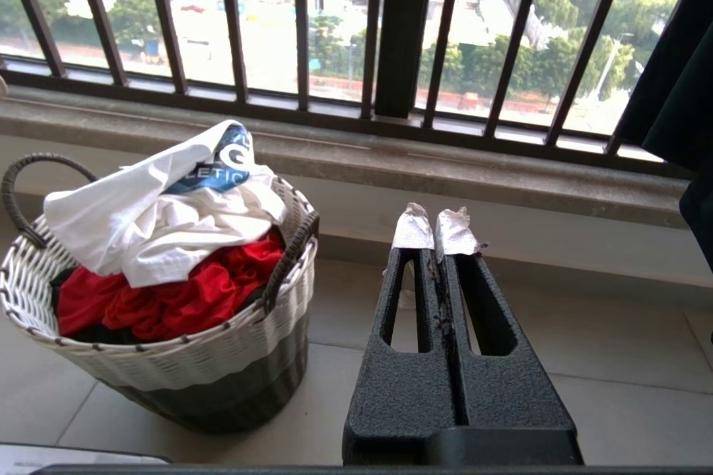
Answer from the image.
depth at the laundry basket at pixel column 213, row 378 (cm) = 53
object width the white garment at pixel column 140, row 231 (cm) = 14
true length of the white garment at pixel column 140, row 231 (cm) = 26
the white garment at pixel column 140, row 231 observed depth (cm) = 46
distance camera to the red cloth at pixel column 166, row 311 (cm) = 47
